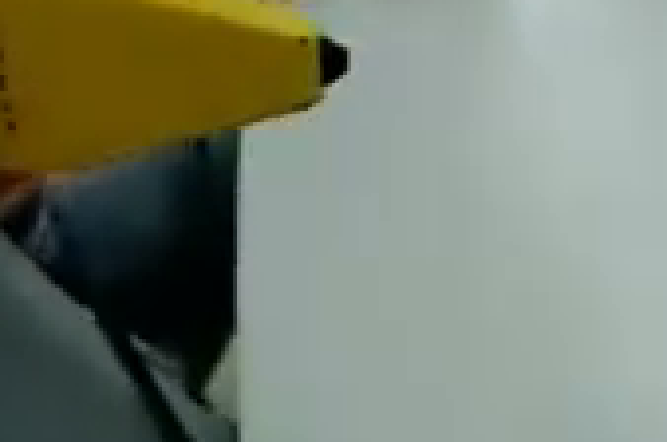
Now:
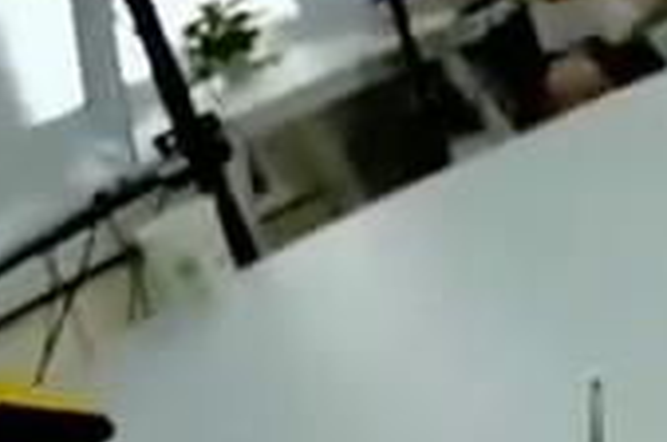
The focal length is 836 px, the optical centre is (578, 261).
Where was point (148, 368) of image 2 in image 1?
[378, 20]
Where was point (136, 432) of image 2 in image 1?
[362, 75]
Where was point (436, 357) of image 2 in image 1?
out of view
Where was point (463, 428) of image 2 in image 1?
out of view
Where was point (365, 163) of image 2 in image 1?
out of view
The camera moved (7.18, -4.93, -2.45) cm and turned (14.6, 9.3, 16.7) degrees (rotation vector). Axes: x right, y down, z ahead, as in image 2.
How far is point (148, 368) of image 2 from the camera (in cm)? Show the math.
Same point in image 1: (378, 20)
Lens distortion: too large to triangulate
Estimated depth: about 55.8 cm
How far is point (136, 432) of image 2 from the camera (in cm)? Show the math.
Same point in image 1: (362, 75)
Lens distortion: too large to triangulate
Estimated depth: about 46.6 cm
